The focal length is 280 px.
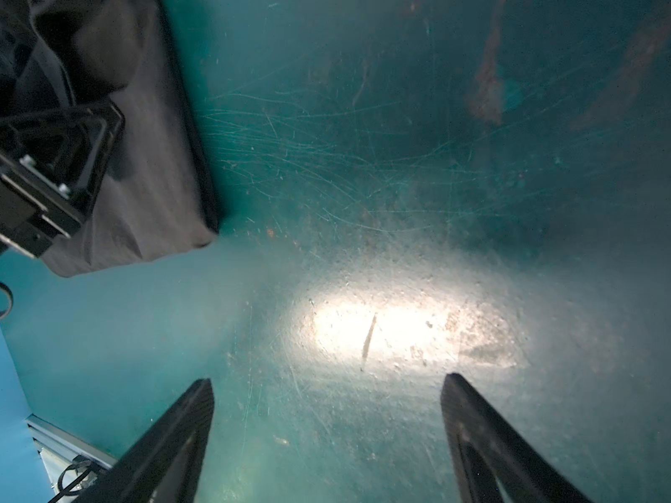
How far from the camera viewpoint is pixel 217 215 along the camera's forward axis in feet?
0.648

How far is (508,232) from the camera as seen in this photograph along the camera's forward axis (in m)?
0.133

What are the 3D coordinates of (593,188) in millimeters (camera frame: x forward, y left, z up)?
(118, -101, 23)

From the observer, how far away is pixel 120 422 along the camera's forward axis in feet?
1.161

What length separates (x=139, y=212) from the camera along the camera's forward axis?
0.653ft

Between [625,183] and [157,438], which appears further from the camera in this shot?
[625,183]

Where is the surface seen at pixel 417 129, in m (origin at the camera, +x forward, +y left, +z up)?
(0.136, -0.038, 0.055)

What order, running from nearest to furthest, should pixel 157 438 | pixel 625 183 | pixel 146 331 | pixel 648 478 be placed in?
pixel 157 438
pixel 625 183
pixel 648 478
pixel 146 331

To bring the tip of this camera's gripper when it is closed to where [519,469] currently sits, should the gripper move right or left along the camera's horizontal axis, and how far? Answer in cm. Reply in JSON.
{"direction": "right", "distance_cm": 4.6}

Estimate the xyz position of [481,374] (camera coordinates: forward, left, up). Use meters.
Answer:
(0.154, -0.074, -0.059)

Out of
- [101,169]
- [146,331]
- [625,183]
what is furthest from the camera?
[146,331]

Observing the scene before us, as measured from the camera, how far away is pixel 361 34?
0.134 metres

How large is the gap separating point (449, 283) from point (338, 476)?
0.164 meters

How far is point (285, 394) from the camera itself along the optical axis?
0.217 meters

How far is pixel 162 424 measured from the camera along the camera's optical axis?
0.071 m

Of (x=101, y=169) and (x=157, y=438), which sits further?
(x=101, y=169)

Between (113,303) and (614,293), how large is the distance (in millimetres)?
392

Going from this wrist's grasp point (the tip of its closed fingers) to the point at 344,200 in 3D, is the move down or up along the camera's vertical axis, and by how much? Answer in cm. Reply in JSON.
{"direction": "up", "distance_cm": 7.3}

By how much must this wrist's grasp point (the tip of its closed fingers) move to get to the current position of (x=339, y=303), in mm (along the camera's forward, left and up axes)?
(81, -9, 16)

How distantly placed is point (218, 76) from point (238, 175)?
59 millimetres

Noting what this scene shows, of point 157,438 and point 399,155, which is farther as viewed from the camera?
point 399,155

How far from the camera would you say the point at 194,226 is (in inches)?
7.41

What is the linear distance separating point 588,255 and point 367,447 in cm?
16.4

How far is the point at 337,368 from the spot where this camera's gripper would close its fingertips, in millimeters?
98

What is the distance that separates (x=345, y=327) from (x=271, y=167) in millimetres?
105

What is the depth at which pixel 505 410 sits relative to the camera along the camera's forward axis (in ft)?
0.507

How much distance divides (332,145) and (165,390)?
0.956 ft
